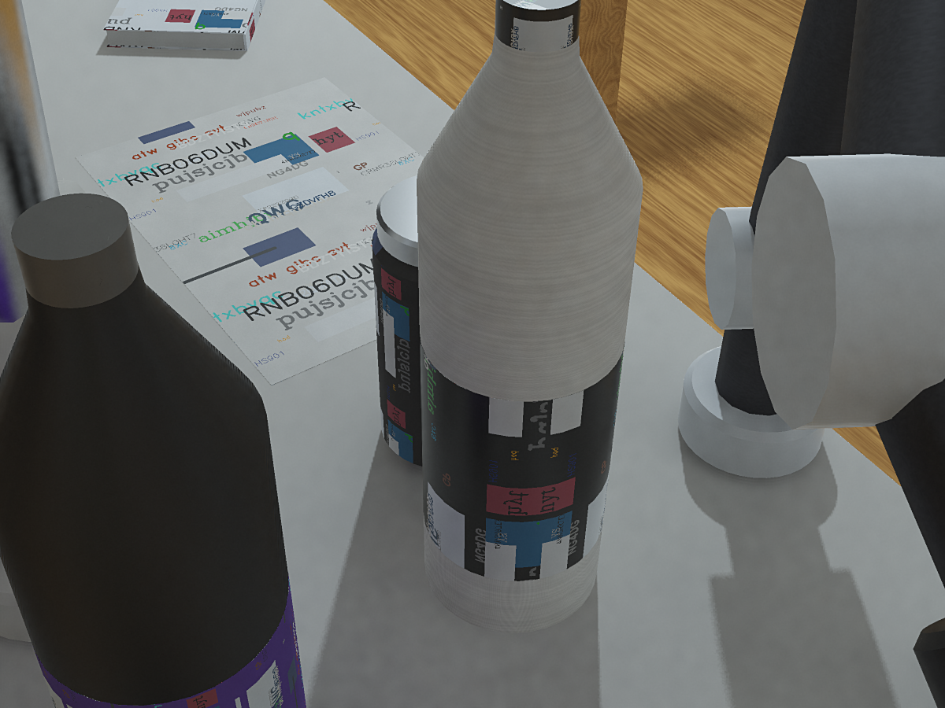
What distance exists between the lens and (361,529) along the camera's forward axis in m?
0.661

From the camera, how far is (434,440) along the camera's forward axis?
55.5cm

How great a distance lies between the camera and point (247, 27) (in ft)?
3.427

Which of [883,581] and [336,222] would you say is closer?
[883,581]

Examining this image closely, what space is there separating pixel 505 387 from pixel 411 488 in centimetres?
19.2

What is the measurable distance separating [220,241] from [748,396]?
374mm

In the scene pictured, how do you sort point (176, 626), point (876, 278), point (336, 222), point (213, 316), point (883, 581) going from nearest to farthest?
1. point (876, 278)
2. point (176, 626)
3. point (883, 581)
4. point (213, 316)
5. point (336, 222)

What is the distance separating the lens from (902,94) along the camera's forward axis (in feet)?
0.963

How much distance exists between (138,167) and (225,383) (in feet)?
1.913

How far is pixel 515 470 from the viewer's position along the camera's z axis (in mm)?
537

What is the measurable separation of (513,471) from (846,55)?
220mm

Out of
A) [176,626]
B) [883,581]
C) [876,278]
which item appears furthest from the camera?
[883,581]

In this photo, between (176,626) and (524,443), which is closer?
(176,626)

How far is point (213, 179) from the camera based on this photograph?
0.903 metres

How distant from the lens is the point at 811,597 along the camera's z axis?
63.1cm

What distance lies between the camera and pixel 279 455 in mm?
700

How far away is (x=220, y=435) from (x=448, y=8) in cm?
243.5

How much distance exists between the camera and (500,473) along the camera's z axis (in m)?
0.540

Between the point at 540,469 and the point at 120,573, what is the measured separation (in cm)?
22.0

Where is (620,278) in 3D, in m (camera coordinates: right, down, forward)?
(0.057, -0.029, 0.492)

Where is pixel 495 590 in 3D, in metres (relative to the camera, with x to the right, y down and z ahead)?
(0.011, 0.111, 0.593)

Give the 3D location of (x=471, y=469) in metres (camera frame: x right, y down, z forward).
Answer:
(-0.001, 0.050, 0.545)
